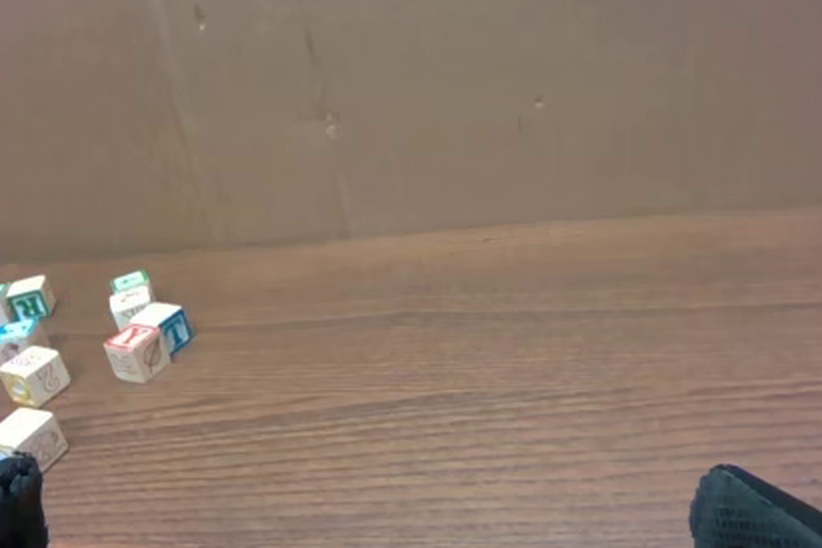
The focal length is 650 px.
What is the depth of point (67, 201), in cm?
70.8
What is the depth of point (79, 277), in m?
0.672
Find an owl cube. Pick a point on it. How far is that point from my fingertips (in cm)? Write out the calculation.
Where the fingertips would meet: at (382, 496), depth ≈ 9.5 cm
Owl cube: at (33, 373), depth ≈ 45.4 cm
Ahead = object depth - fingertip depth = 45.4 - 9.5 = 35.9 cm
Right of the fingertips ≈ -24.7 cm
Down from the fingertips ≈ 4.6 cm
Total distance = sqrt(ahead^2 + right^2 + down^2) = sqrt(35.9^2 + (-24.7)^2 + 4.6^2) = 43.8 cm
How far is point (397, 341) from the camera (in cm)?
46.9
